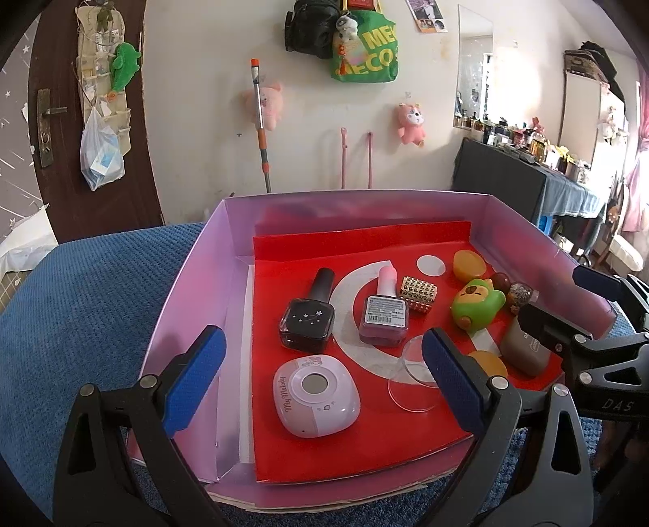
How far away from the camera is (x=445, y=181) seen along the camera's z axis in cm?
140.0

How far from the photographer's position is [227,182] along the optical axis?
1.220m

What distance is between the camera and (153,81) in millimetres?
802

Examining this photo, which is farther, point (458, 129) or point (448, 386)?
point (458, 129)

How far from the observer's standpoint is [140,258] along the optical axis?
0.251 m

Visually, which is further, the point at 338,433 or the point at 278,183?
the point at 278,183

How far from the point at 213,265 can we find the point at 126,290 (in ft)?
0.426

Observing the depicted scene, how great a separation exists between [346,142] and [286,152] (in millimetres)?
313

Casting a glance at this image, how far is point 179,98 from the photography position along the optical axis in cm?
90.1

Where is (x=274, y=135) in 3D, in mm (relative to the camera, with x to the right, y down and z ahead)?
(-237, -610, 1114)

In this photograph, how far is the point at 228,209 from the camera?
0.222 metres

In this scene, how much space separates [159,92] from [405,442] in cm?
148.2

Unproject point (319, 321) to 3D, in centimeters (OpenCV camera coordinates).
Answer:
(-0.2, 4.2, 16.5)

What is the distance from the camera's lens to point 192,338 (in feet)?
0.418

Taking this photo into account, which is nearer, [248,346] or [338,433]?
[338,433]

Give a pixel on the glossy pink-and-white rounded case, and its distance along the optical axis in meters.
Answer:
[316, 395], 0.115 meters

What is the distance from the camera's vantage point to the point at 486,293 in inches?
6.37

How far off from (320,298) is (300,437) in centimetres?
10.1

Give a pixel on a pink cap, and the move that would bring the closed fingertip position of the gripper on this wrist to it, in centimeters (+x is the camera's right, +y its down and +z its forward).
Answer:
(387,281), offset (5.4, -1.6, 7.3)
